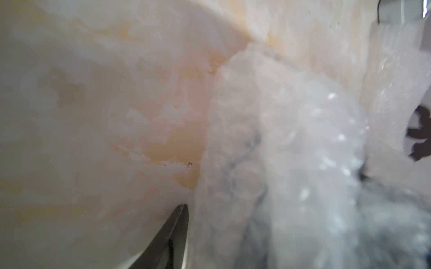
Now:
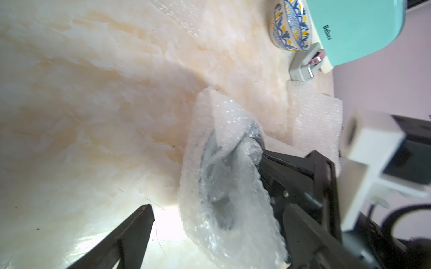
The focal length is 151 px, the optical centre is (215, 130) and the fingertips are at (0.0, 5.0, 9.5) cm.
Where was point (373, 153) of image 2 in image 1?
out of view
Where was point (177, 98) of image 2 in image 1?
[192, 68]
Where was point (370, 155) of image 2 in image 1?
out of view
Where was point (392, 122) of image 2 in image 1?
out of view
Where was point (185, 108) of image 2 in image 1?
[208, 87]
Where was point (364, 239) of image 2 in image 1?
out of view
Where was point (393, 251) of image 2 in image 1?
out of view
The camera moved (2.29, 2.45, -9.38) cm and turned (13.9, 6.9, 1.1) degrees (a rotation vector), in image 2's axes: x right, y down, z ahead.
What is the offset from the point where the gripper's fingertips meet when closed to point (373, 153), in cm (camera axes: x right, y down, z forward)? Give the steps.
Match in image 1: out of view, so can't triangulate
Estimated depth ≈ 10.0 cm
Right of the camera = (x − centre x) × depth ÷ focal length = (373 − 215) × 10.0 ÷ 151 = 10.5 cm
Down from the camera = (y − centre y) × depth ÷ focal length = (153 − 130) × 10.0 ÷ 151 = 1.5 cm
From the fingertips = (right, down, depth) − fingertips = (10.5, 1.5, 10.0) − (0.0, 5.0, 9.5) = (10.5, -3.5, 0.5) cm
If I closed now, would that point be between the fingertips? no
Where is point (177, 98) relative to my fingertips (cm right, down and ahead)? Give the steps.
Match in image 1: (192, 68)
Lens distortion: small
Corrected for the turn = (192, 68) rotated by (-13.9, -6.9, -1.1) degrees = (174, 107)
Parallax in y = 107 − 98 = 9 px, too small to triangulate
Estimated depth ≈ 18.7 cm
Right of the camera ≈ -4.8 cm
Down from the camera ≈ -3.6 cm
From the fingertips = (right, down, depth) − fingertips = (-4.8, -3.6, 18.7) − (0.0, 5.0, 9.5) = (-4.8, -8.6, 9.2) cm
If I closed now, would that point be between the fingertips? no
